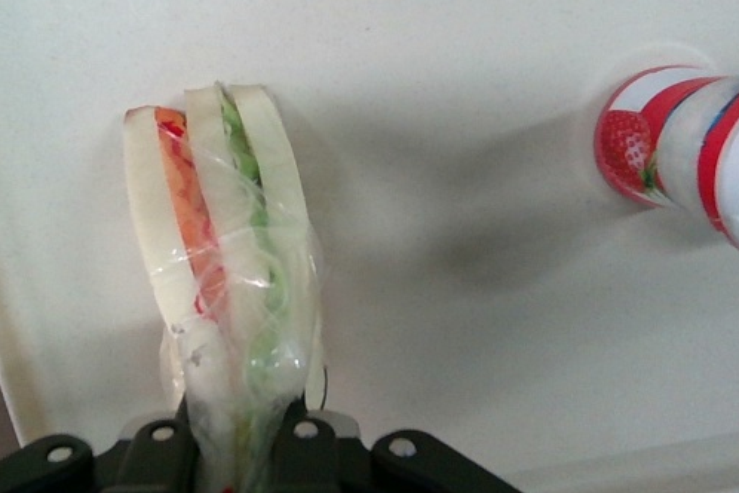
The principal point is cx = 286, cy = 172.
Give the 3D coordinates of the plastic-wrapped wedge sandwich relative to the camera origin, in centimetres, with the axis convention x right, y down, z forward.
(-2.0, 0.4, 15.8)
